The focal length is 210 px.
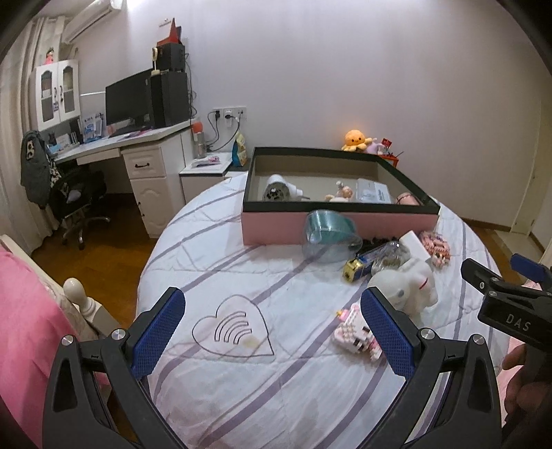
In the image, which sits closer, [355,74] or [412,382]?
[412,382]

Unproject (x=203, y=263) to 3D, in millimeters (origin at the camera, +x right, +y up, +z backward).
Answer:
(-75, -40, -226)

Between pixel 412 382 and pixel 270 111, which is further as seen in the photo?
pixel 270 111

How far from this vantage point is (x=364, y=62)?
1010 mm

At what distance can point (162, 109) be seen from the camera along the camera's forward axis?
1.028 metres

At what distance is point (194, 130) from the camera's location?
129.4cm

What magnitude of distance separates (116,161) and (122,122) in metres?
0.439

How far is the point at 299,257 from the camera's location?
240mm

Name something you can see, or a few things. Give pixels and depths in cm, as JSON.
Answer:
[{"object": "bed", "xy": [241, 397], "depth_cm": 11.5}, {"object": "pink box", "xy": [293, 228], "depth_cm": 24.6}, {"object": "pink brick toy", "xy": [355, 333], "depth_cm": 13.8}]

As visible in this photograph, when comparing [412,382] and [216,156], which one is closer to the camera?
[412,382]

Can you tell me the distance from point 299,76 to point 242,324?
1472 millimetres

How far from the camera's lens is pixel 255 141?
4.722 ft

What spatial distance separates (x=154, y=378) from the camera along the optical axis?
0.399ft

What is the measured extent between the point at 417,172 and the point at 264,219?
1730mm

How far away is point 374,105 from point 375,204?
4.559ft

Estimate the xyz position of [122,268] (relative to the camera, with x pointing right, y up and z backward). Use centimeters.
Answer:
(-96.5, -26.5, -112.6)

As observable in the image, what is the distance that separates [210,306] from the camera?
18.0 centimetres

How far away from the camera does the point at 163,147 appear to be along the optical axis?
100.9 centimetres
